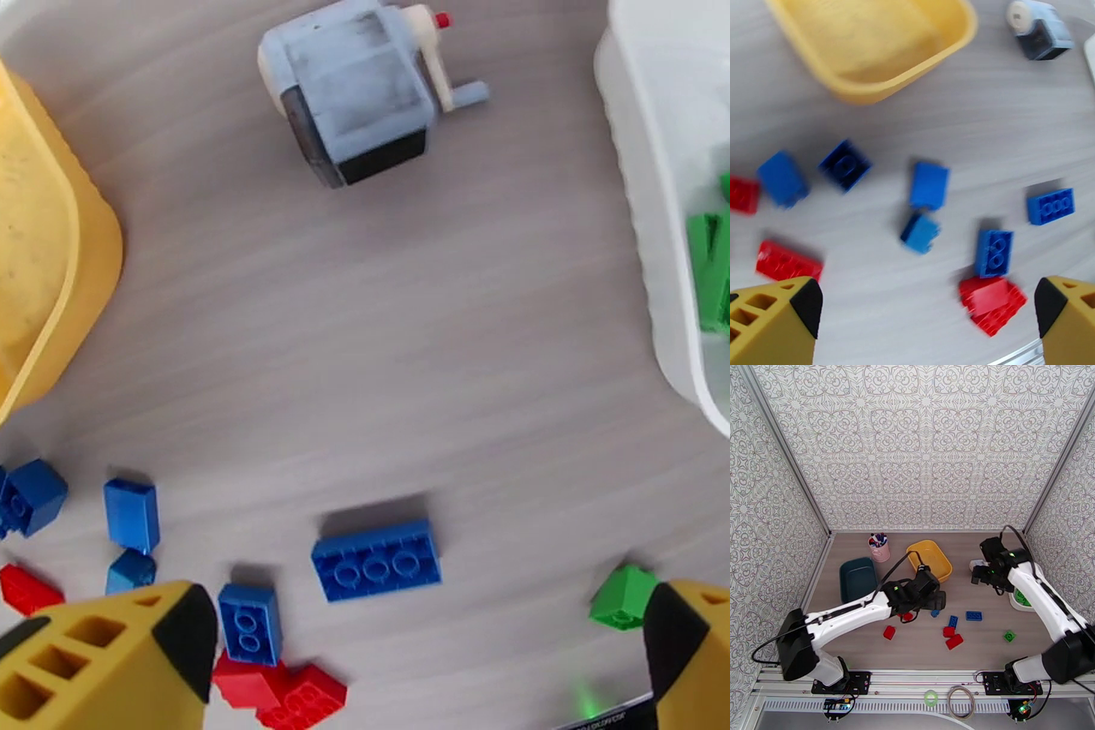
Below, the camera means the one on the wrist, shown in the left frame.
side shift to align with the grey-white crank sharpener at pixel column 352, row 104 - left by 0.037 meters
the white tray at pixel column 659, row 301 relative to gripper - right by 0.103 meters / up by 0.013 meters / forward by 0.154 meters
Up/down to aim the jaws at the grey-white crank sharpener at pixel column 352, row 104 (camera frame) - up
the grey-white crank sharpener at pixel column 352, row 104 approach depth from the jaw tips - 0.151 meters
